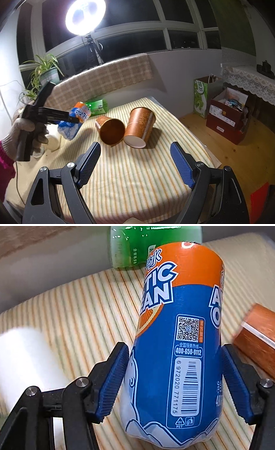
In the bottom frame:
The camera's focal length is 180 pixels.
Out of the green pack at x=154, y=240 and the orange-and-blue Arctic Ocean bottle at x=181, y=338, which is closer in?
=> Should be the orange-and-blue Arctic Ocean bottle.
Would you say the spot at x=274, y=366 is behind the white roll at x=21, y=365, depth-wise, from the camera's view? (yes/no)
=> No
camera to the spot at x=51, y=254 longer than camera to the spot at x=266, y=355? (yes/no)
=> Yes
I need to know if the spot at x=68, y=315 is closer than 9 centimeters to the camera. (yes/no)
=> No
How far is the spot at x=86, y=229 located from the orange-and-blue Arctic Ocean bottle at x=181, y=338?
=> My estimate is 19.0 centimeters.
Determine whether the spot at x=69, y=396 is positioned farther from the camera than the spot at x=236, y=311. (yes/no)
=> No
